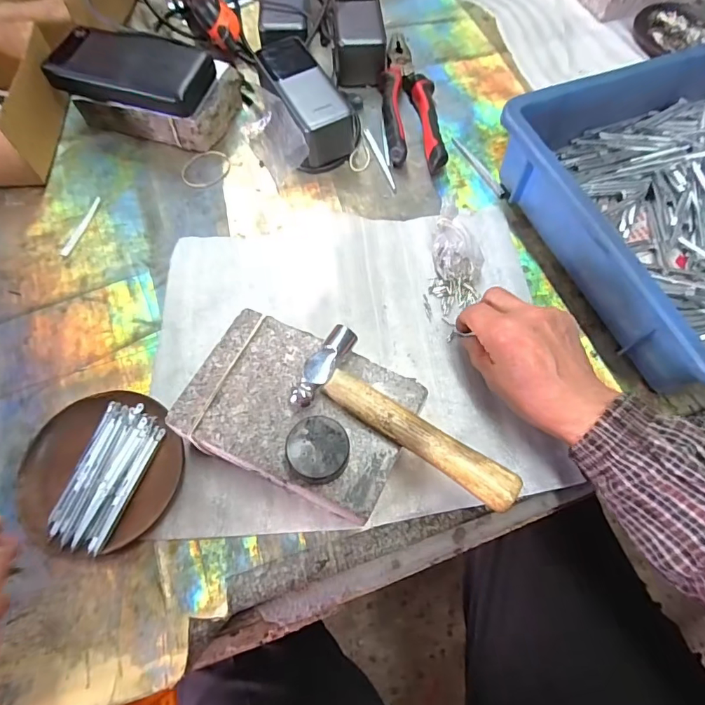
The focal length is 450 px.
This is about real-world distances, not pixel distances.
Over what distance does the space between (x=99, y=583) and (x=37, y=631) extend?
4.5 cm

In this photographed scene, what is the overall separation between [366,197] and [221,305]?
0.18 m

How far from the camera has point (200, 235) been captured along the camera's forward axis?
43.6cm

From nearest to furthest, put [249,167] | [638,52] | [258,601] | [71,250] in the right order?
[258,601], [71,250], [249,167], [638,52]

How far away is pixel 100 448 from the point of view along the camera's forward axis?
1.101 feet

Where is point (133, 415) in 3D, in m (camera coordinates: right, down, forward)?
(-0.168, 0.049, 0.347)

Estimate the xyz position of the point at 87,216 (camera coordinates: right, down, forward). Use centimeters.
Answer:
(-25.8, -13.2, 44.0)

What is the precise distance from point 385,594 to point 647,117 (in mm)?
777

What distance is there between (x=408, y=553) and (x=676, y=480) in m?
0.17

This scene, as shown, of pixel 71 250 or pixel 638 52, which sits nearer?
pixel 71 250

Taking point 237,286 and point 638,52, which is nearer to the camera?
point 237,286

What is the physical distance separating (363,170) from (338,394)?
0.29m

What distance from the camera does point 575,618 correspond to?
14.40 inches

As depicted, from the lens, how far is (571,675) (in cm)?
35.1

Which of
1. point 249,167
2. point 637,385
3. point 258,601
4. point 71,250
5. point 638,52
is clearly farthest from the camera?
point 638,52

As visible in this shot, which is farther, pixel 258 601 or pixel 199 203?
pixel 199 203

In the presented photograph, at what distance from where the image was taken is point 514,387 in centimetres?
31.2

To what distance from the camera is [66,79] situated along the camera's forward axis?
17.18 inches

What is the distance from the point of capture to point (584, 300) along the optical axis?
406mm

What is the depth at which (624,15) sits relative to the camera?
1.932 feet

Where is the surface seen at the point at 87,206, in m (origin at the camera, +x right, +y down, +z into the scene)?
(-0.260, -0.144, 0.446)

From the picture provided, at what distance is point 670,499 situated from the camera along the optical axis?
26.4cm

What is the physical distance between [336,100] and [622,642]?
0.52 metres
